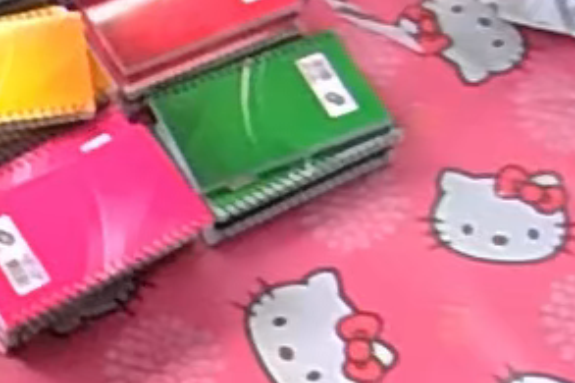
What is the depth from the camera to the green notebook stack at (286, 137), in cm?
71.2
